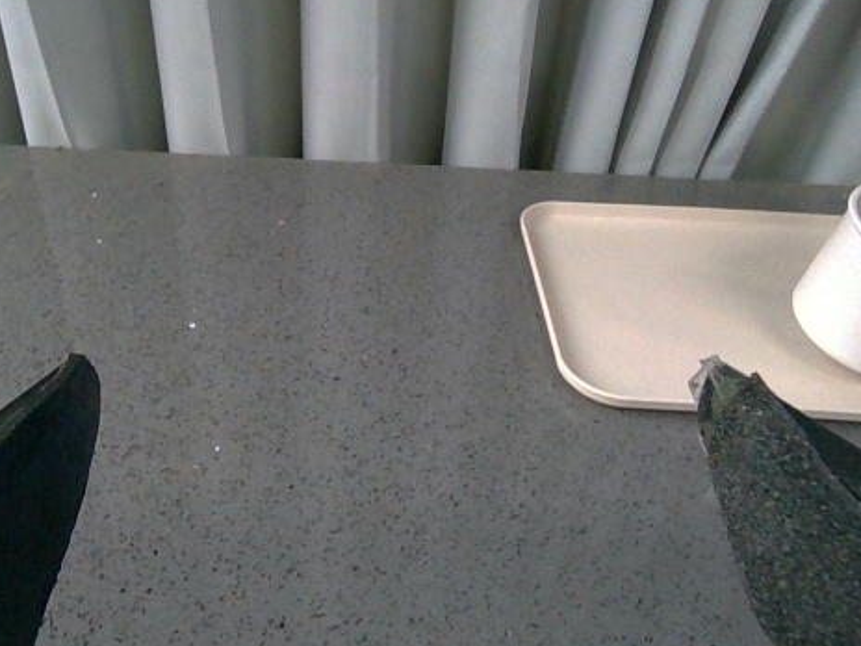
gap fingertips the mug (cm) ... 42.1
